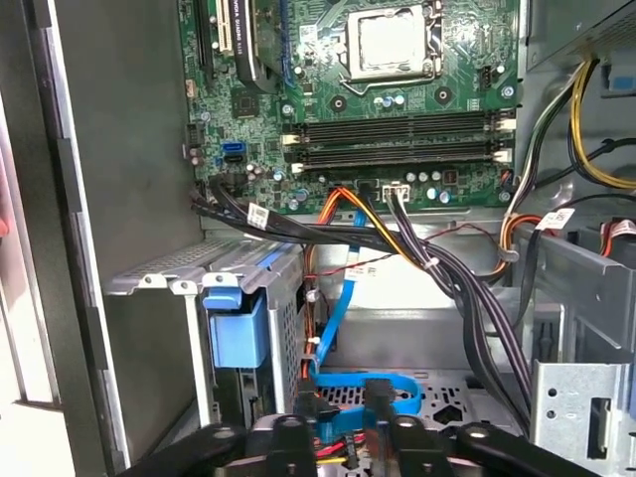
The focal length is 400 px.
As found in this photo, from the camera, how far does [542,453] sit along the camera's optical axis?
100 millimetres

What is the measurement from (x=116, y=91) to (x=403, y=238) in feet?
0.636

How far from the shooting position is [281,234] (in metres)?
0.256

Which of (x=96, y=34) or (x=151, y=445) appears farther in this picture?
(x=151, y=445)

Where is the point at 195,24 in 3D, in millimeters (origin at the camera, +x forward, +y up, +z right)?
(293, 166, -91)

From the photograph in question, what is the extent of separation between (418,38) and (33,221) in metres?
0.258

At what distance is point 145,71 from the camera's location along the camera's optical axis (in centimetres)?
25.9

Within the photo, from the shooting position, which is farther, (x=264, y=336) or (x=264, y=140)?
(x=264, y=140)

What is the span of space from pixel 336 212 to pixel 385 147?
0.059 metres

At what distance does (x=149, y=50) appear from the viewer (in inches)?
10.43

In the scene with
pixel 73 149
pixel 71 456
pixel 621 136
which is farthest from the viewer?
pixel 621 136

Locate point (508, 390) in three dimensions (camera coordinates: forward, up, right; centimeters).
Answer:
(20.4, -7.6, 10.0)

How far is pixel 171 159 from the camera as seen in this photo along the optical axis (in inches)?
11.39

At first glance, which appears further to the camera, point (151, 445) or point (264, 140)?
point (264, 140)

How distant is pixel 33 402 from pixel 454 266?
45.6 centimetres

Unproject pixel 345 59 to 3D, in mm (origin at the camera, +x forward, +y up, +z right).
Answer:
(285, 135, 21)

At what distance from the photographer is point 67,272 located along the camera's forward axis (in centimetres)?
17.4

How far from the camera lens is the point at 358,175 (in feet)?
0.972

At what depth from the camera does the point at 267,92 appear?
0.267 metres

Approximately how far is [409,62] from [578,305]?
19.0 centimetres

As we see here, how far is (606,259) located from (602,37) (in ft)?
0.413

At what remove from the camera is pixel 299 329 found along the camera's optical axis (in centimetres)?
25.1

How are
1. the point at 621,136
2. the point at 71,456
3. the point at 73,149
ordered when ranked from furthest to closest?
the point at 621,136 → the point at 71,456 → the point at 73,149
